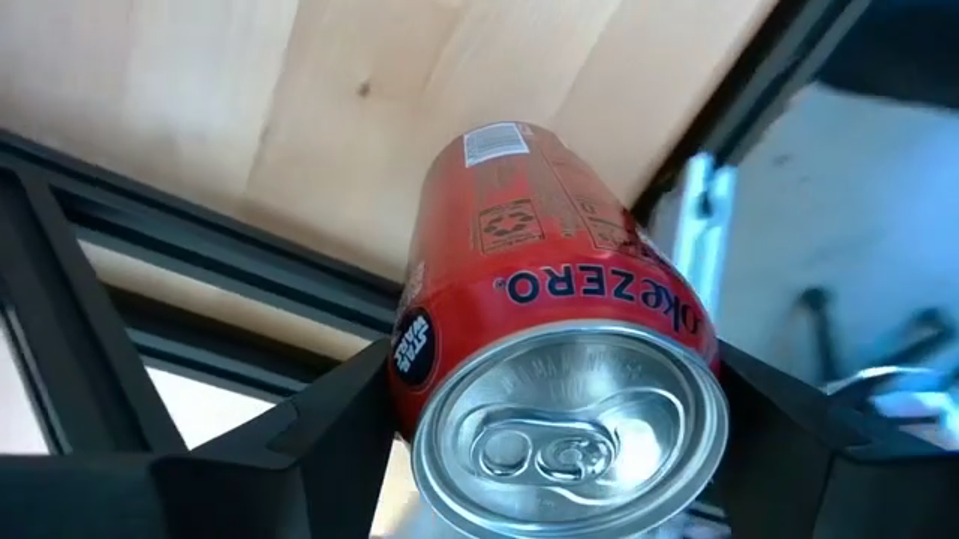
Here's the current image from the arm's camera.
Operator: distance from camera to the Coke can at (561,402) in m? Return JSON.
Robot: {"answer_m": 0.077}
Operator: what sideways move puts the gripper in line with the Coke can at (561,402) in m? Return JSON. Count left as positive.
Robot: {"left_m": -0.002}
